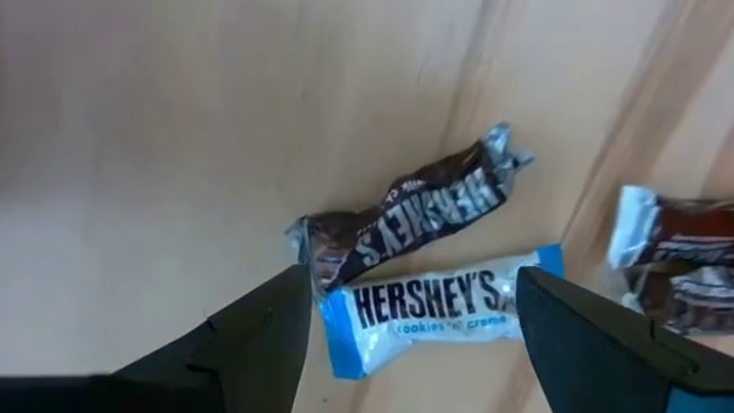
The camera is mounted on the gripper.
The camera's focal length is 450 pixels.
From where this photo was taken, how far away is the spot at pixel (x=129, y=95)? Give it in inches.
5.4 in.

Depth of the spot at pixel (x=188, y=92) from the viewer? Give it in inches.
5.5 in.

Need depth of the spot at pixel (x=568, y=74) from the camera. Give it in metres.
Somewhere near 0.143 m.

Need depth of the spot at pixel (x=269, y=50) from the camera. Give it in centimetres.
I'd estimate 13.6 cm.

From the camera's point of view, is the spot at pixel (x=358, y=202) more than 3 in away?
Yep

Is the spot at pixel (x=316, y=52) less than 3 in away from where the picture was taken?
Nope

